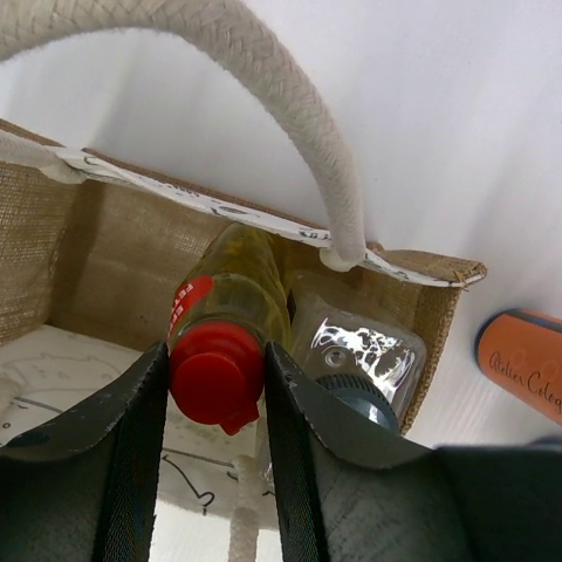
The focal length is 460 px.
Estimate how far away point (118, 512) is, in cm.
7.5
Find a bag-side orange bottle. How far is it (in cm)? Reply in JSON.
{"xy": [543, 357], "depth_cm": 24.8}
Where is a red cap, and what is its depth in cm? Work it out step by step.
Position in the image: (218, 356)
Endpoints: (216, 320), (216, 423)
Size in pixels = 423 - 320 = 103 px
True size: about 2.9 cm
Distance from the camera = focal length * true size / size in pixels = 460 * 2.9 / 103 = 13.0 cm
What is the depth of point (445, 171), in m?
0.307
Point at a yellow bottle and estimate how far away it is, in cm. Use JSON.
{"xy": [231, 301], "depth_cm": 15.5}
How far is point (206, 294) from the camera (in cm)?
15.9
